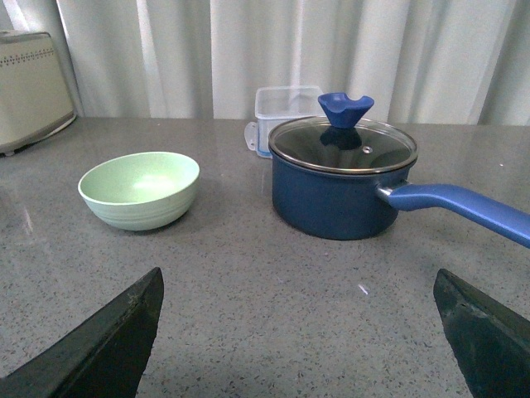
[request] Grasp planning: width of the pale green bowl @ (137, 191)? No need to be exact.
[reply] Approximately 124 mm.
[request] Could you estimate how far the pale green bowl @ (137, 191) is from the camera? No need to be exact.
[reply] It's about 429 mm away.
